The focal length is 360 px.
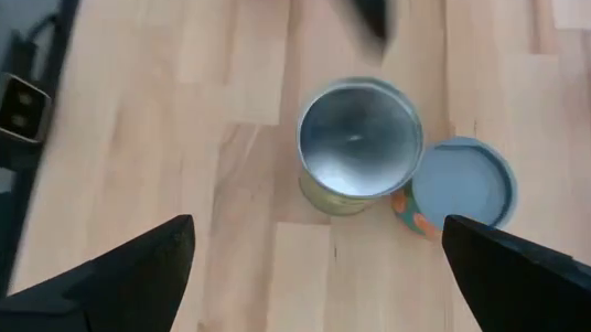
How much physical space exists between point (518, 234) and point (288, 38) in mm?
243

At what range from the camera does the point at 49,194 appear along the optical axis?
28.5 cm

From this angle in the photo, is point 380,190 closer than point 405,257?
Yes

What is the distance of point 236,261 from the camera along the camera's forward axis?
27.1 cm

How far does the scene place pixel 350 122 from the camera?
7.57 inches

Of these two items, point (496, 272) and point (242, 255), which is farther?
point (242, 255)

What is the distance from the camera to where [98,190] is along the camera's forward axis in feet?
0.94

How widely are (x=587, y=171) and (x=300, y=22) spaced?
10.33 inches

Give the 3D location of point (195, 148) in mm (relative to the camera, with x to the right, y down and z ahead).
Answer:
(-81, -14, 292)

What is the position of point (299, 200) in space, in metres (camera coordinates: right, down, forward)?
(0.003, 0.027, 0.281)

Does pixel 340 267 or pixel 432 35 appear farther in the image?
pixel 432 35

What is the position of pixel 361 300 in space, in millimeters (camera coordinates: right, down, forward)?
(48, 99, 263)

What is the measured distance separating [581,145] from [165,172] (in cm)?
33.4

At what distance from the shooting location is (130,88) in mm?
305

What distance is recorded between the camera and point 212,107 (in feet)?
0.98

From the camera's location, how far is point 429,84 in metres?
0.30

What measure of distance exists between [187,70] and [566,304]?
301mm

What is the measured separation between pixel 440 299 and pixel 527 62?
21.1 centimetres

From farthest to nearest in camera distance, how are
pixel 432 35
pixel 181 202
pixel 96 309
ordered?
1. pixel 432 35
2. pixel 181 202
3. pixel 96 309

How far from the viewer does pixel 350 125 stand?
192 millimetres

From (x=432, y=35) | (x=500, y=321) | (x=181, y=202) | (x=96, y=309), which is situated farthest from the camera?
(x=432, y=35)

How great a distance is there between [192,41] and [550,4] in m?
0.32

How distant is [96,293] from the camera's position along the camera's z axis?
61 mm
